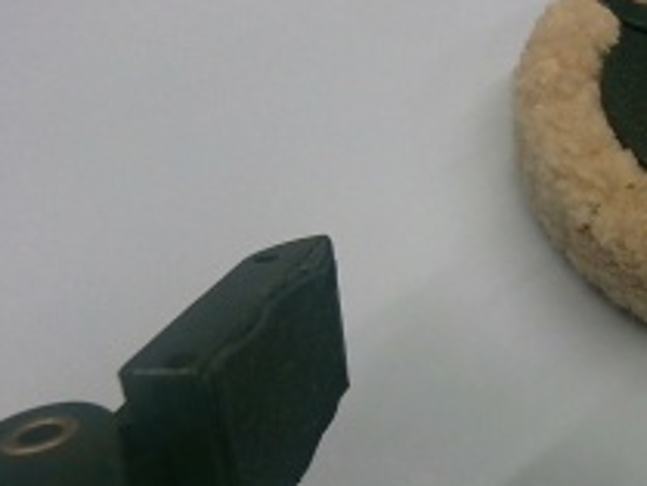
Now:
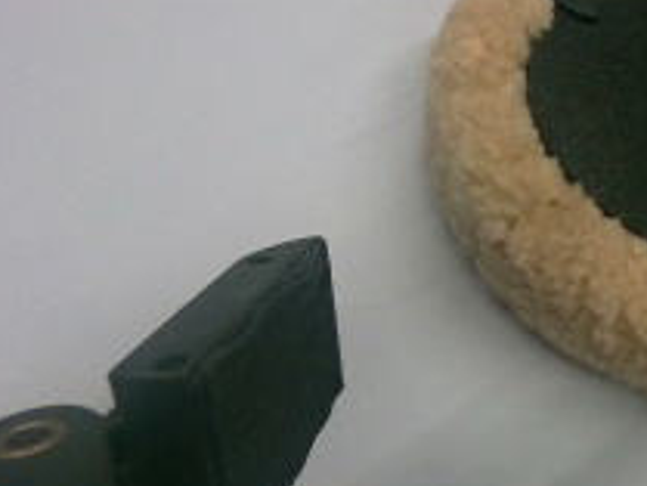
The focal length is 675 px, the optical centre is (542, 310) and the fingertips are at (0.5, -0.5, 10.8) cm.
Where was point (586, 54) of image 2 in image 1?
out of view
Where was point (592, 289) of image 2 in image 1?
out of view
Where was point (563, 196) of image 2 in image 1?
[639, 180]
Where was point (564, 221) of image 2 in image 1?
[642, 200]
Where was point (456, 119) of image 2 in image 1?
[539, 127]
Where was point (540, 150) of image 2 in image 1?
[615, 144]
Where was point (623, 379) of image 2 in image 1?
out of view
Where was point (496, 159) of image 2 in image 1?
[577, 155]
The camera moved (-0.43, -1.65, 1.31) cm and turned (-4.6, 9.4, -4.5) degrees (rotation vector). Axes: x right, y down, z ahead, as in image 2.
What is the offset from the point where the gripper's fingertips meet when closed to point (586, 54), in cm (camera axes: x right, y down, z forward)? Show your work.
Match in image 1: out of view, so can't triangulate
Depth by eye ≈ 15.2 cm
Right of the camera = (x - centre x) * depth / focal length = (586 - 542) * 15.2 / 675 = 1.0 cm
Down from the camera = (y - centre y) * depth / focal length = (54 - 310) * 15.2 / 675 = -5.8 cm
From the fingertips = (right, down, depth) - fingertips = (1.0, -5.8, 15.2) - (0.5, -0.5, 10.8) = (0.5, -5.3, 4.4) cm
Would closing now pinch that exact spot? no
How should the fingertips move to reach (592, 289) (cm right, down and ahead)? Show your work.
Match in image 1: out of view, so can't triangulate
Depth by eye ≈ 12.4 cm
Right of the camera = (x - centre x) * depth / focal length = (592 - 542) * 12.4 / 675 = 0.9 cm
Down from the camera = (y - centre y) * depth / focal length = (289 - 310) * 12.4 / 675 = -0.4 cm
From the fingertips = (right, down, depth) - fingertips = (0.9, -0.4, 12.4) - (0.5, -0.5, 10.8) = (0.4, 0.1, 1.6) cm
Would closing now pinch that exact spot? no
